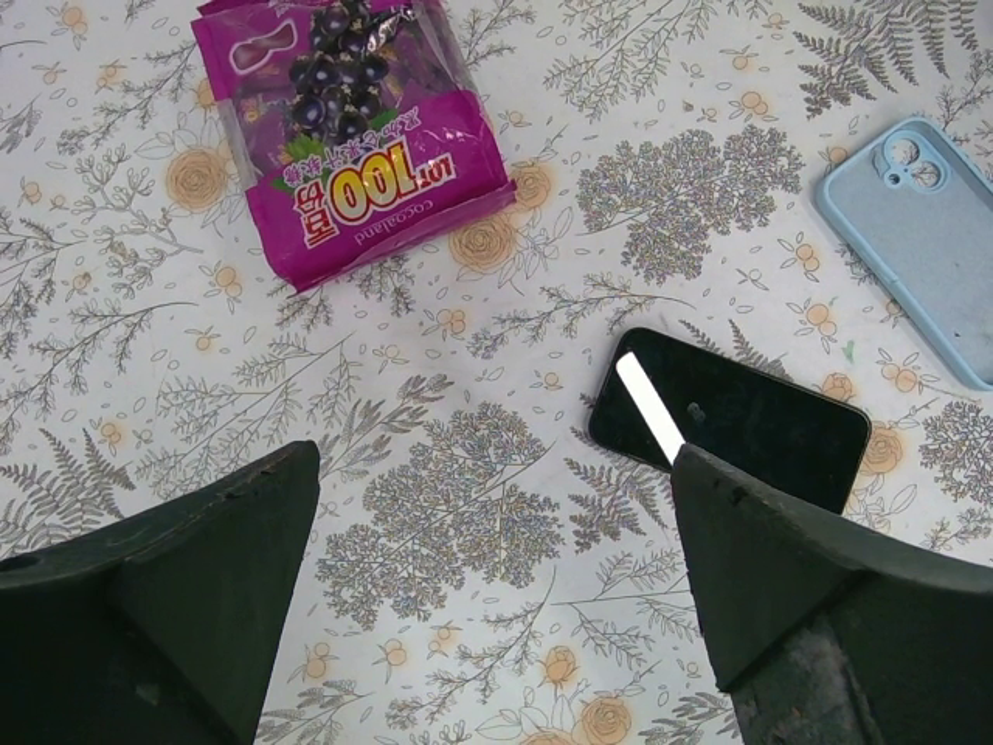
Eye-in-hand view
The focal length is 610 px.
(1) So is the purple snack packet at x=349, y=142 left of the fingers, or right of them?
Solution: left
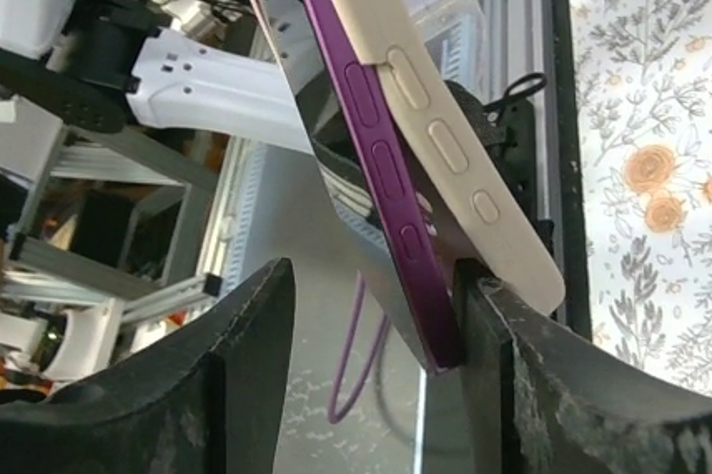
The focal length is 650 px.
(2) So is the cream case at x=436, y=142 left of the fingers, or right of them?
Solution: right
